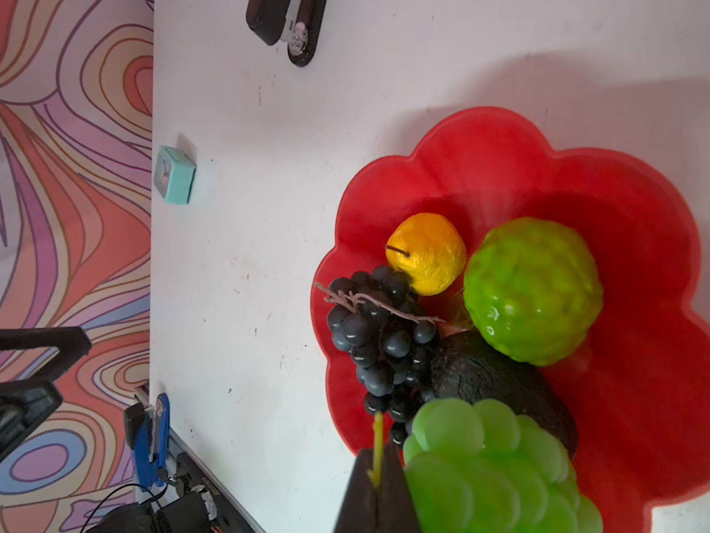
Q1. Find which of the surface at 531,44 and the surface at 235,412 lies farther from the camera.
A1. the surface at 235,412

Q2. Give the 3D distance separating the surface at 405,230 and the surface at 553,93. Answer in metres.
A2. 0.123 m

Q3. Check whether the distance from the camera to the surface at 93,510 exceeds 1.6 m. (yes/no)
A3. no

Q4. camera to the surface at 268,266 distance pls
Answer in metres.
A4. 0.421 m

